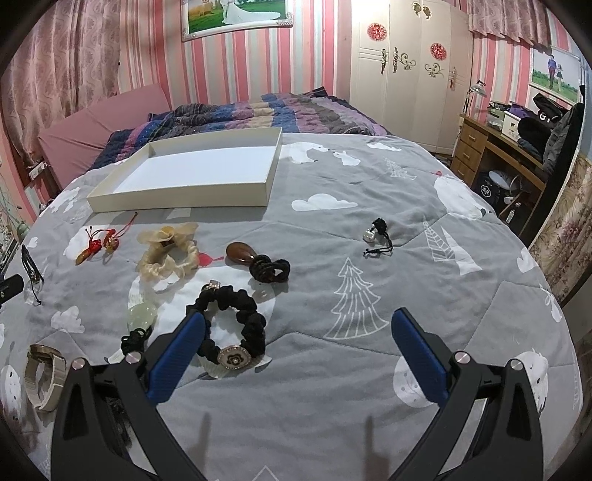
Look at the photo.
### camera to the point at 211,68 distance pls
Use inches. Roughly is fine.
The depth is 81 in.

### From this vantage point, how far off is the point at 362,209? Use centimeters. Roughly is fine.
Looks like 28 cm.

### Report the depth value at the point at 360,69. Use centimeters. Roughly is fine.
Depth: 174 cm.

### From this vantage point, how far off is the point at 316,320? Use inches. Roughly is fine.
Around 7 in.

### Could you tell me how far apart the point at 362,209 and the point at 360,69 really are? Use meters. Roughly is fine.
The distance is about 2.33 m.

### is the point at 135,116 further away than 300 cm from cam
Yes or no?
No.

